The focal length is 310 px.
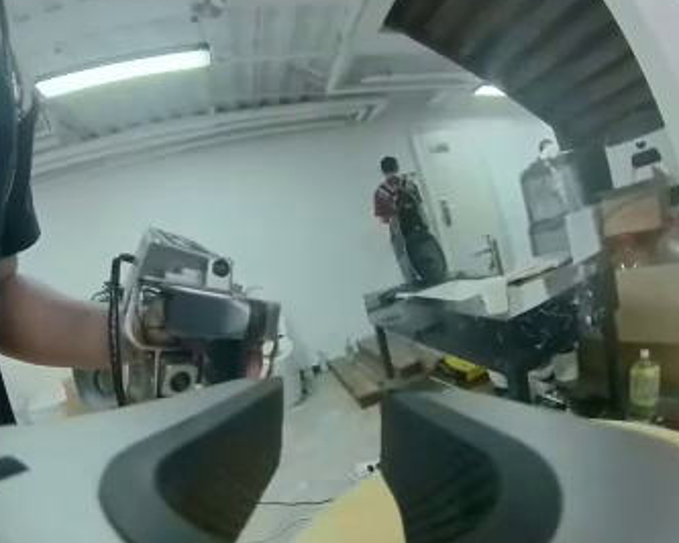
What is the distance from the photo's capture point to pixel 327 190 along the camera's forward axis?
315.2 centimetres

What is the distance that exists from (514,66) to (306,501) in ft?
10.297

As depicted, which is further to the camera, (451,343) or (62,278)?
(62,278)

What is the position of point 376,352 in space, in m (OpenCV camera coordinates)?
(0.324, 0.715, 2.726)

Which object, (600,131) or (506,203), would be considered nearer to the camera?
(600,131)

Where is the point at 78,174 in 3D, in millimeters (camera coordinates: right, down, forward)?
(-2648, -916, 2457)

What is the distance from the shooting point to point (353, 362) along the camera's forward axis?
111.83 inches

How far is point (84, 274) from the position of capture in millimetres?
2466

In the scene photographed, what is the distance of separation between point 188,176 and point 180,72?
1.026 meters

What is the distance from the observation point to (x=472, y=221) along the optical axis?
361.6 cm

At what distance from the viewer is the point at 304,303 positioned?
3030 mm

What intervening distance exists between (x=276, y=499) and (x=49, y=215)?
3216 millimetres

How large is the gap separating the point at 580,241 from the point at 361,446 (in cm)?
162.6

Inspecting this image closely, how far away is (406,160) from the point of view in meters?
3.424

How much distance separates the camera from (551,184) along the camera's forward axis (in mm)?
1828

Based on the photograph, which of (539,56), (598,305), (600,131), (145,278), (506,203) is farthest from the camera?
(506,203)

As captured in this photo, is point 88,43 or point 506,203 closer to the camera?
point 88,43

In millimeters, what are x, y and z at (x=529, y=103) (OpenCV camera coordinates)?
(1670, -1415, 2221)

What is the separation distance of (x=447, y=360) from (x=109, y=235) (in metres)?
3.047

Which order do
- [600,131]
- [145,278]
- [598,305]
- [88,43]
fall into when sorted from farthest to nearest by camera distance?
1. [600,131]
2. [88,43]
3. [598,305]
4. [145,278]

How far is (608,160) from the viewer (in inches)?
53.58

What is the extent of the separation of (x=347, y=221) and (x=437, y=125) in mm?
1803

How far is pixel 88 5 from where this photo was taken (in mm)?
1077
